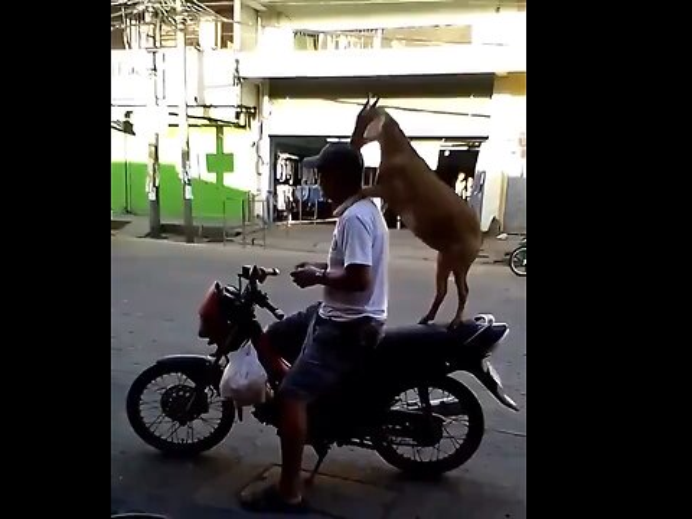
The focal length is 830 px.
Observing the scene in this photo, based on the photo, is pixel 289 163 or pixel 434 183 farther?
pixel 289 163

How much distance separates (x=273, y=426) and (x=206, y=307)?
0.40 meters

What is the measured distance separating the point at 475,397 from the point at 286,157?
145cm

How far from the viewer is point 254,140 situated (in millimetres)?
5023

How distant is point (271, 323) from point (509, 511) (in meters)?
0.86

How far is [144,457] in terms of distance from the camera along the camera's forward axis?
2.60 meters

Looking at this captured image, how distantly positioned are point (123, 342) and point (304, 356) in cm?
164

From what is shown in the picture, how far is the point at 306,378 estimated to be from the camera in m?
2.30

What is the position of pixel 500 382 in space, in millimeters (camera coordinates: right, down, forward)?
(469, 373, 2523)

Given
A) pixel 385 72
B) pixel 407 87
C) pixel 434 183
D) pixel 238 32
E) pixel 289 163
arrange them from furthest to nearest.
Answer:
pixel 238 32 > pixel 385 72 > pixel 407 87 > pixel 289 163 > pixel 434 183

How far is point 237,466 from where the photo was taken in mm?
2527

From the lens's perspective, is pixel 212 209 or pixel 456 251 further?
pixel 212 209

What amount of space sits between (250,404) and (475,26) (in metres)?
3.34

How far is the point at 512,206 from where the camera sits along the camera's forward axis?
2420 mm

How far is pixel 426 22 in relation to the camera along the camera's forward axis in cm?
500

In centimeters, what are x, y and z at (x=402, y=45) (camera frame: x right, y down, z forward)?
(42, -156, 606)

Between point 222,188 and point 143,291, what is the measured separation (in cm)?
68

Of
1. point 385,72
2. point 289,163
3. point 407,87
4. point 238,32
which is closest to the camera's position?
point 289,163

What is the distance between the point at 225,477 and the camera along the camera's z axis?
8.15ft

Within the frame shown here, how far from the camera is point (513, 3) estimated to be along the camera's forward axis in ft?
7.55

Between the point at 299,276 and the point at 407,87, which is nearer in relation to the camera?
the point at 299,276

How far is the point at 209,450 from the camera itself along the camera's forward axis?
2.58 meters

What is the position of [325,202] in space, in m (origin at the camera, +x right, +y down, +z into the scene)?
(-0.06, -0.16, 2.26)
